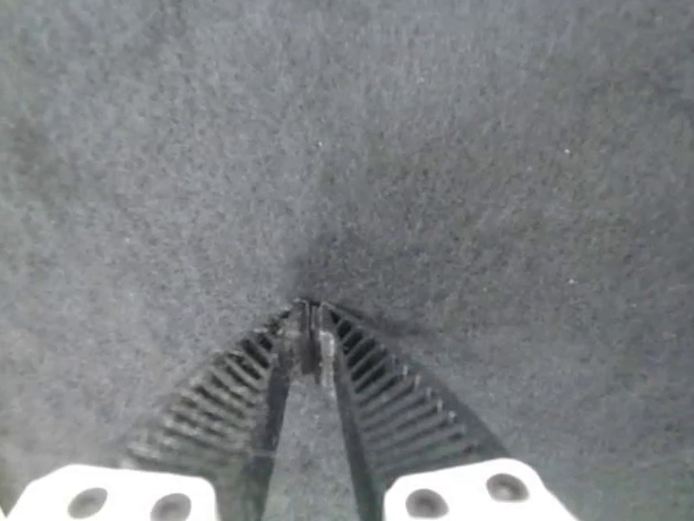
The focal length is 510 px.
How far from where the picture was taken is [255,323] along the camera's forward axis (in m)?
0.119

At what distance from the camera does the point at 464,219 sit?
0.109 meters

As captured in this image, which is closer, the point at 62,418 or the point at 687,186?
the point at 687,186

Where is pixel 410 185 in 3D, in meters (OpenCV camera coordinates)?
(0.013, -0.016, 0.107)

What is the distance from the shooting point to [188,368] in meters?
0.124

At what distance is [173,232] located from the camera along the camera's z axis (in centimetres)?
11.3

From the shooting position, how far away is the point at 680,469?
0.126 m

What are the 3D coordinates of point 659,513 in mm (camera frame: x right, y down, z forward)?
(79, 64, 130)

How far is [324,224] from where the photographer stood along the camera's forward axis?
0.364ft

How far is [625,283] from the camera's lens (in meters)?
0.112

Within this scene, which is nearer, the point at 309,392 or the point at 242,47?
the point at 242,47

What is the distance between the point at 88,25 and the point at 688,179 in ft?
0.406

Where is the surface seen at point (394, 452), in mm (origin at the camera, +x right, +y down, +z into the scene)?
(7, 30, 82)

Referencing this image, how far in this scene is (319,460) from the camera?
0.132 metres

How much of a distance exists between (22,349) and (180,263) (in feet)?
0.156

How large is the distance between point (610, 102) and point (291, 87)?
0.206ft

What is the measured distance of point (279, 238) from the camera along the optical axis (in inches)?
4.43

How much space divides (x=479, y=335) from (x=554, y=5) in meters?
0.069

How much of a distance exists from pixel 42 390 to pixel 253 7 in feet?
0.342
